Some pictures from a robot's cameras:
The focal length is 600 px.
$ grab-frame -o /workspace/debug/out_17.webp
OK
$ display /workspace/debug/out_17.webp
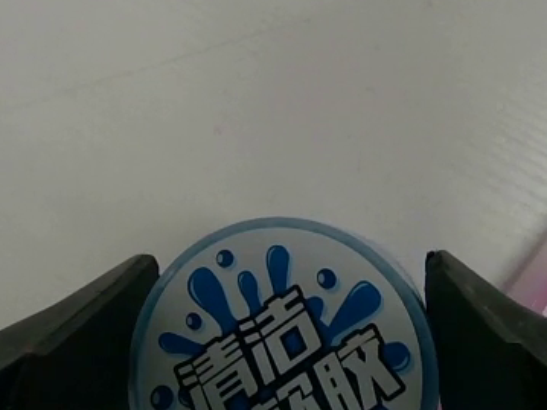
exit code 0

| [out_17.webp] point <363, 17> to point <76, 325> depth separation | 9.3cm. |
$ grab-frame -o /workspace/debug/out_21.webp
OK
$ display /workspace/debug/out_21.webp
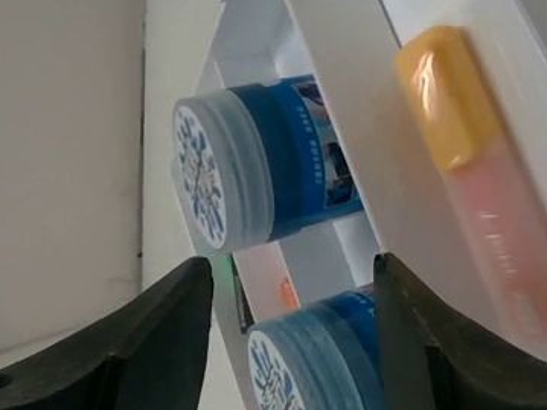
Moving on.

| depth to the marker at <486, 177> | 18.8cm. |
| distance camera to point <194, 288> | 12.7cm. |
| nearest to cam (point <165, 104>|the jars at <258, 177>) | The jars at <258, 177>. |
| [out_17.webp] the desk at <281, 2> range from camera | 20.0cm. |
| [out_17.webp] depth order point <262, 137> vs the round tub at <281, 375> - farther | Point <262, 137>. |
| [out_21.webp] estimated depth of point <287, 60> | 30.3cm. |
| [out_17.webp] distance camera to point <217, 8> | 20.6cm. |
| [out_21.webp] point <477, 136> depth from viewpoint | 17.7cm. |
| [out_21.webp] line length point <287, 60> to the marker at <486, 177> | 14.5cm. |
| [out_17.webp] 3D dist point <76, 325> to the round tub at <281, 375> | 4.1cm. |
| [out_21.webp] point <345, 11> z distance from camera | 21.3cm. |
